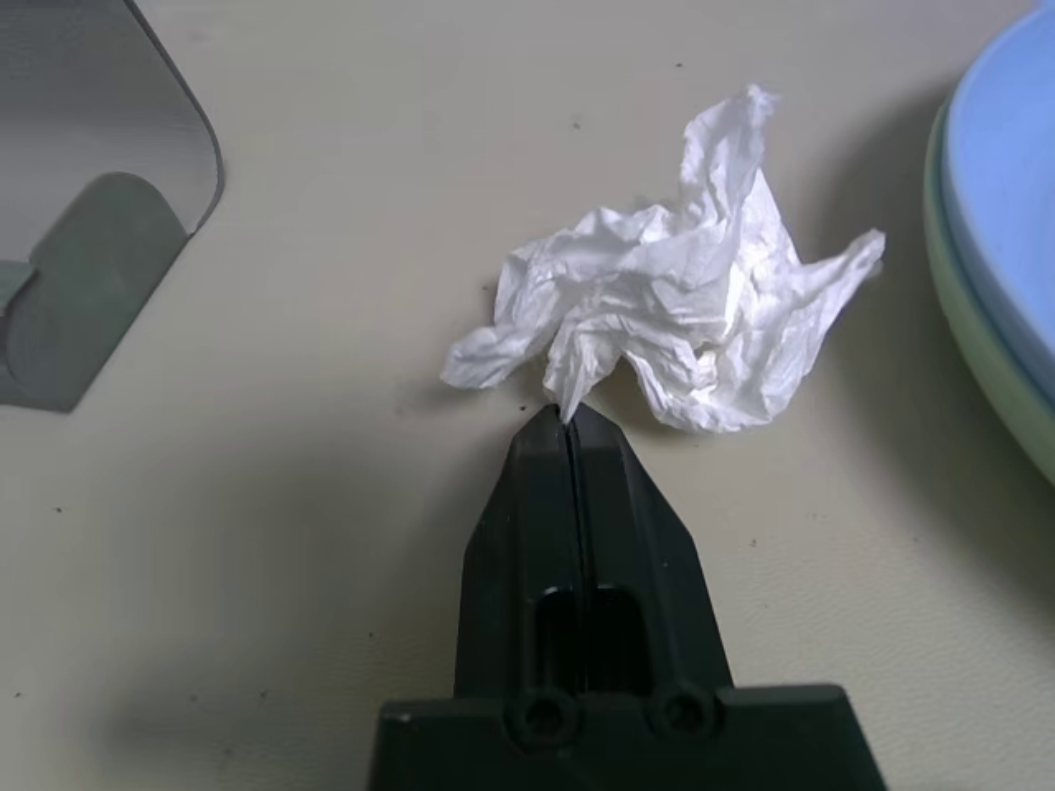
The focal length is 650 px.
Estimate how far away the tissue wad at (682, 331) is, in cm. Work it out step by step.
True span ≈ 4.9 cm
Edge pixels: (588, 213), (757, 425)
Apparent span = √((757 - 588)² + (425 - 213)²) = 271 px
Distance from the camera = focal length · true span / apparent span = 650 · 4.9 / 271 = 11.8 cm
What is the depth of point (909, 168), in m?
0.168
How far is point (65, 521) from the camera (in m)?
0.123
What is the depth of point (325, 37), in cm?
22.2
